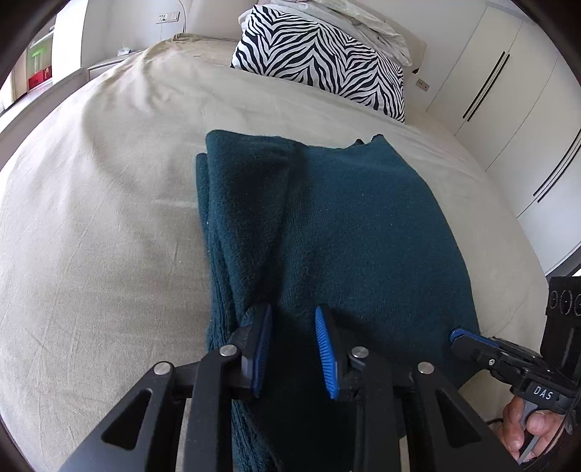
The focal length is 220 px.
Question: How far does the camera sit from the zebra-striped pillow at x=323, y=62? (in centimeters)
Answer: 45.7 cm.

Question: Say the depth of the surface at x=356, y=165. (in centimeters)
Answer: 20.6 cm.

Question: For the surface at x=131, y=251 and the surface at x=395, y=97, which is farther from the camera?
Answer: The surface at x=395, y=97.

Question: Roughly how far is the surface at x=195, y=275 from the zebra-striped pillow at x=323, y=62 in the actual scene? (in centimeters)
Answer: 66.2 cm.

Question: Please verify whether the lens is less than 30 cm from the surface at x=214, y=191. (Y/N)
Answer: Y.

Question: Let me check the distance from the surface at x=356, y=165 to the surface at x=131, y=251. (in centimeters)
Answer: 21.0 cm.

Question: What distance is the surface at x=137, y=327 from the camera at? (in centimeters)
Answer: 9.6 cm.

